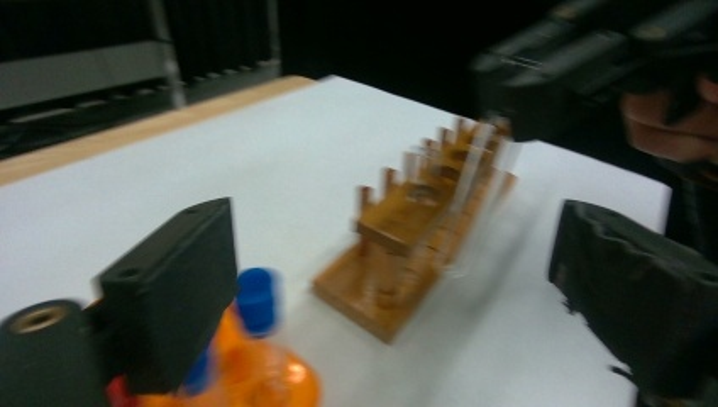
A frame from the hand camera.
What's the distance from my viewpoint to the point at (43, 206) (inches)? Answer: Roughly 12.6 in from the viewpoint.
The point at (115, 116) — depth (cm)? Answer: 179.8 cm or so.
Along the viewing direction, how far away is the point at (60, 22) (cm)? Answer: 153.5 cm or so.
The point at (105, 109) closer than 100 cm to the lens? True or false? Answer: False
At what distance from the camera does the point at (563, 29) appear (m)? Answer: 0.140 m or so.
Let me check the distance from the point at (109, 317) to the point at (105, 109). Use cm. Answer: I get 222.0 cm.
